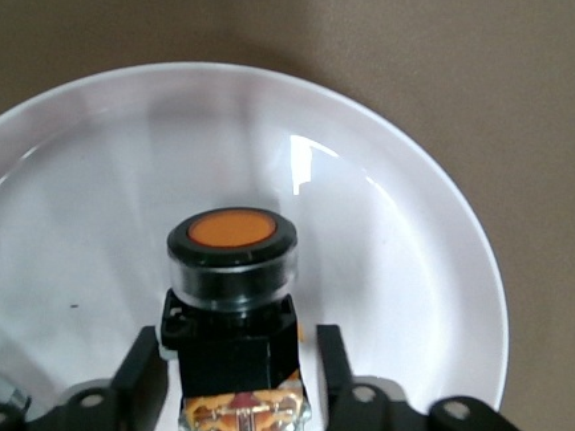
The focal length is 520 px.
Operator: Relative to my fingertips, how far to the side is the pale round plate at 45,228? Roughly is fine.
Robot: Approximately 2 in left.
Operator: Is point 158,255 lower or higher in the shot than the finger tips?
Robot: In the shot, point 158,255 appears higher than the finger tips.
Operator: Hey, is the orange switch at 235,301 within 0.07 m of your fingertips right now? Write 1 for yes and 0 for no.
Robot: 1
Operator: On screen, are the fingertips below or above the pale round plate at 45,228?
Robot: The fingertips appear below the pale round plate at 45,228 in the photo.
